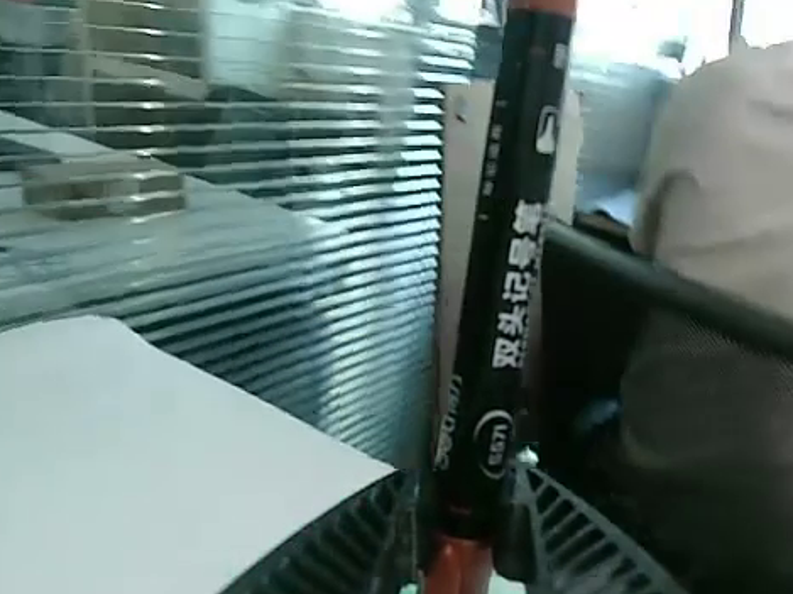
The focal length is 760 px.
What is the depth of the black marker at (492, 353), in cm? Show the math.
Actual span ≈ 1.1 cm
Endpoints: (457, 348), (522, 359)
Span in pixels = √((522 - 457)² + (359 - 348)²) = 66 px
Distance from the camera = focal length · actual span / span in pixels = 760 · 1.1 / 66 = 12.7 cm
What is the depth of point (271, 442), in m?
0.646
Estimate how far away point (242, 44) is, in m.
0.900
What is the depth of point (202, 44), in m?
0.858
